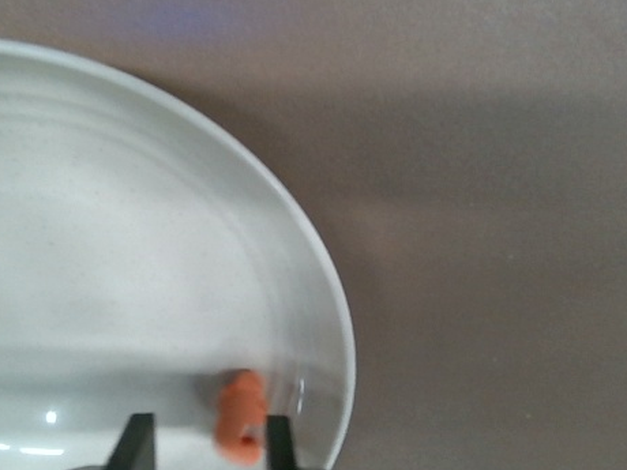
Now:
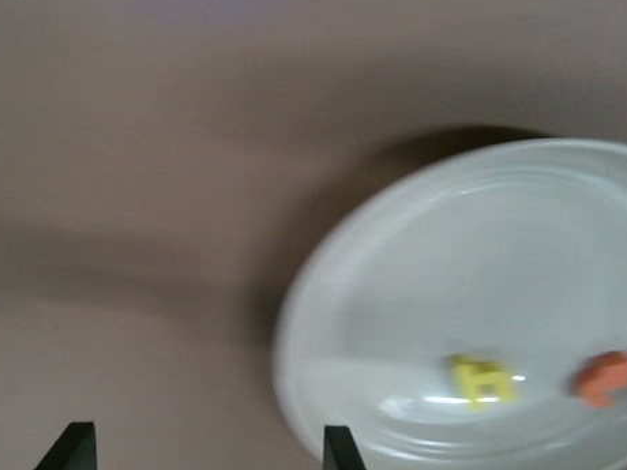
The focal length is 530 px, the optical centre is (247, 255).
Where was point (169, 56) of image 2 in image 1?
out of view
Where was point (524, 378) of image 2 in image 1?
hidden
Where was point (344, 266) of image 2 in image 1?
out of view
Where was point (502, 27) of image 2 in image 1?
out of view
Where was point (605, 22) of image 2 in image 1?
out of view
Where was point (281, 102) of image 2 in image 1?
out of view
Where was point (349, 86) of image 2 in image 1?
out of view
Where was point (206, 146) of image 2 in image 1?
out of view
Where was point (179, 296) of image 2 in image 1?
out of view
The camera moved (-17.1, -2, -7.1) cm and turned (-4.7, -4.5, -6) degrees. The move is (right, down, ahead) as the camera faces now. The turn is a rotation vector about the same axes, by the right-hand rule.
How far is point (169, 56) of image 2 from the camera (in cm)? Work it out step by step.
In image 1: out of view, so can't triangulate
Depth ≈ 19.9 cm
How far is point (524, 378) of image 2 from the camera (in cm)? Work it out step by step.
In image 1: hidden, so can't triangulate
Depth ≈ 26.3 cm
